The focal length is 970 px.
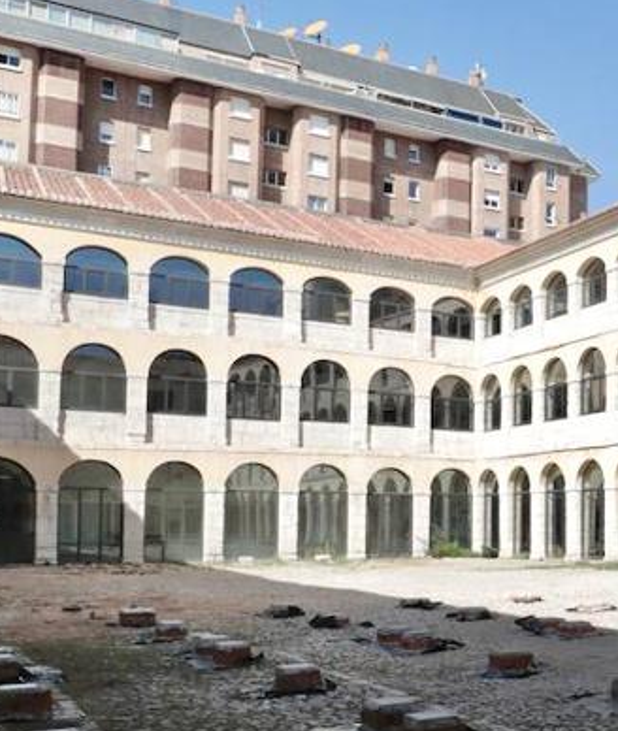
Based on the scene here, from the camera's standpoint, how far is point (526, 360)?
3460 centimetres

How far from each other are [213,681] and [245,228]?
985 inches

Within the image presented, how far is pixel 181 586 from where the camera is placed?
20354 millimetres

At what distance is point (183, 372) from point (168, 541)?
545 centimetres

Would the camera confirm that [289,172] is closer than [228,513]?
No

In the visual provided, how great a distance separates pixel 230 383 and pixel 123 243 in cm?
560

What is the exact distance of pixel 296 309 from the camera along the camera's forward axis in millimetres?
33121

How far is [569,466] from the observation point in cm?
3221

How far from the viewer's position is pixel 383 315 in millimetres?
35020

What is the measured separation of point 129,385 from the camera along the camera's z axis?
2980cm

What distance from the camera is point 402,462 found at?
34512 mm

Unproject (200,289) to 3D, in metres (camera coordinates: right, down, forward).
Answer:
(-3.56, -2.43, 31.62)

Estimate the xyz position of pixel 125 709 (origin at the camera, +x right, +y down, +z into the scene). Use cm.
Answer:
(-135, 254, 683)

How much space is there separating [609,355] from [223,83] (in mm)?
23877

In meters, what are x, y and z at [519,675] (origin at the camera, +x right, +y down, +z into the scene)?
(1.91, 2.83, 8.79)

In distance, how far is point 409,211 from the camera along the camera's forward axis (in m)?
50.7

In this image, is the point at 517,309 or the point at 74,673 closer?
the point at 74,673

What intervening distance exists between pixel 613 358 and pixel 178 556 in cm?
1486

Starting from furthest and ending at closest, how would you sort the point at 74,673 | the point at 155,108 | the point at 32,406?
1. the point at 155,108
2. the point at 32,406
3. the point at 74,673

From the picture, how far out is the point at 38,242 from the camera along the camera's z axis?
28941mm

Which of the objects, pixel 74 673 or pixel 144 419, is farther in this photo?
pixel 144 419

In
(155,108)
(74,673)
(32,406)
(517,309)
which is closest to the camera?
(74,673)

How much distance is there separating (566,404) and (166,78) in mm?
24658
